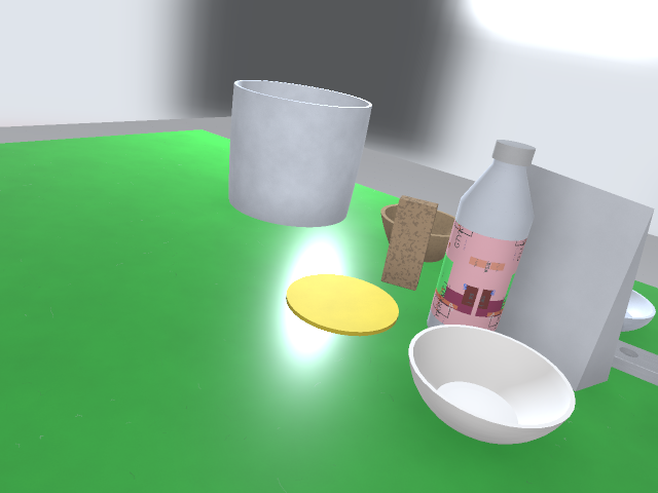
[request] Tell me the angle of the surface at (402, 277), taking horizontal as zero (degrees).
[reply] approximately 90 deg
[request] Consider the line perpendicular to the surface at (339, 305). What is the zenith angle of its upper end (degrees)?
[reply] approximately 0 deg
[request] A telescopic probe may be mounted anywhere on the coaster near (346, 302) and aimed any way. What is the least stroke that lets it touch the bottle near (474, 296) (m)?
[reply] approximately 0.027 m
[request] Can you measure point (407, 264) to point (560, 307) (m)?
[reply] approximately 0.152 m
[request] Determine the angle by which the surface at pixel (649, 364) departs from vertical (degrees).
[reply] approximately 89 deg
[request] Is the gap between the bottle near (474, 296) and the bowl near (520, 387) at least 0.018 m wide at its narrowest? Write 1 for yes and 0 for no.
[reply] 1
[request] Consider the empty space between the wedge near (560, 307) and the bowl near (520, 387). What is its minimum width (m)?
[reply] approximately 0.047 m
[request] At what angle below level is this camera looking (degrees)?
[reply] approximately 23 deg
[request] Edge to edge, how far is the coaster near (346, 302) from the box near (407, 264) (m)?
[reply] approximately 0.020 m
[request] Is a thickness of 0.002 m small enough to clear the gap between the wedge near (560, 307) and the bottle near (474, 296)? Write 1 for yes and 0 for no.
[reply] 1
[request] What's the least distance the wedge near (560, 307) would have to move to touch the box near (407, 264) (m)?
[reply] approximately 0.044 m
